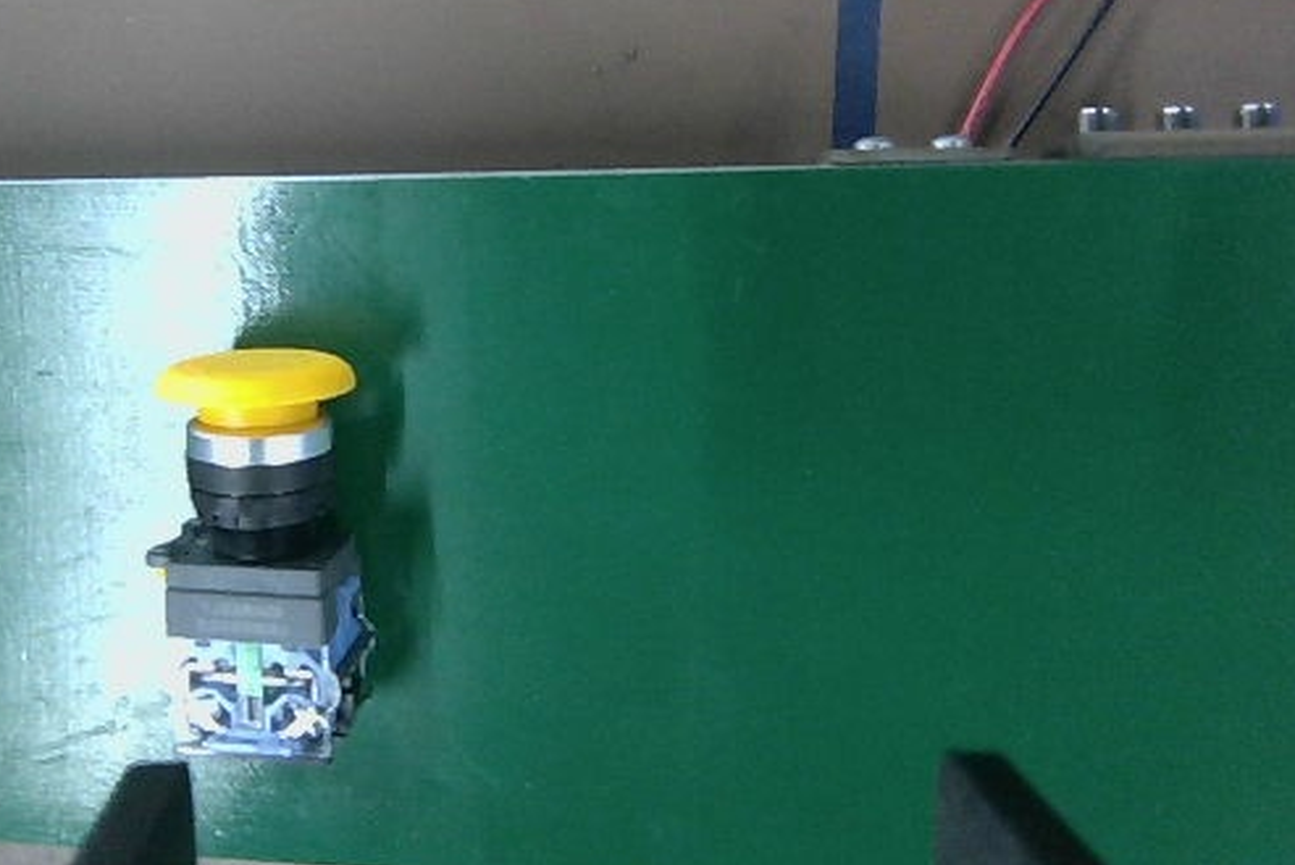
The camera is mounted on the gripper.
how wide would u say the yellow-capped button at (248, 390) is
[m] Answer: 0.018 m
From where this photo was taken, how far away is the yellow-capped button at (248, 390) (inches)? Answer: 9.5 in
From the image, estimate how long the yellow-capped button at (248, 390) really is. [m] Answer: 0.038 m
